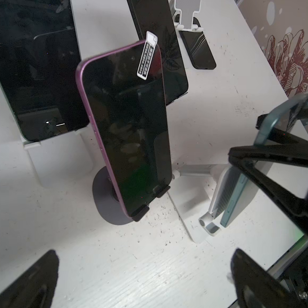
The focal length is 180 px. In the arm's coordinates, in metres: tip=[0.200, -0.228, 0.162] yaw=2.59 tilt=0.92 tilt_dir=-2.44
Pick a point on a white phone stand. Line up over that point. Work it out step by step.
White phone stand: at (201, 222)
Where the gripper would land: (95, 245)
Gap right in the picture ≈ 0.131 m
Gap up in the picture ≈ 0.024 m
Picture right, in the arm's axes = (cos(yaw), sin(yaw)) = (cos(2.59), sin(2.59)) = (-0.852, 0.524)
Picture up, in the arm's axes = (-sin(yaw), cos(yaw)) = (-0.524, -0.852)
Move = gap right × picture right + gap up × picture up = 0.131 × (-0.852, 0.524) + 0.024 × (-0.524, -0.852) = (-0.124, 0.048) m
New position = tip + move = (0.200, -0.228) + (-0.124, 0.048) = (0.076, -0.180) m
Distance to move = √((-0.124)² + 0.048²) = 0.133 m
Lined up already (within 0.02 m)? 0.133 ≥ 0.02, so no
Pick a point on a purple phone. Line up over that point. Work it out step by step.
Purple phone: at (127, 132)
Where the gripper would land: (95, 245)
Gap right in the picture ≈ -0.003 m
Gap up in the picture ≈ 0.083 m
Picture right, in the arm's axes = (cos(yaw), sin(yaw)) = (cos(2.59), sin(2.59)) = (-0.852, 0.524)
Picture up, in the arm's axes = (-sin(yaw), cos(yaw)) = (-0.524, -0.852)
Move = gap right × picture right + gap up × picture up = -0.003 × (-0.852, 0.524) + 0.083 × (-0.524, -0.852) = (-0.041, -0.072) m
New position = tip + move = (0.200, -0.228) + (-0.041, -0.072) = (0.159, -0.300) m
Distance to move = √((-0.041)² + (-0.072)²) = 0.083 m
Lined up already (within 0.02 m)? 0.083 ≥ 0.02, so no
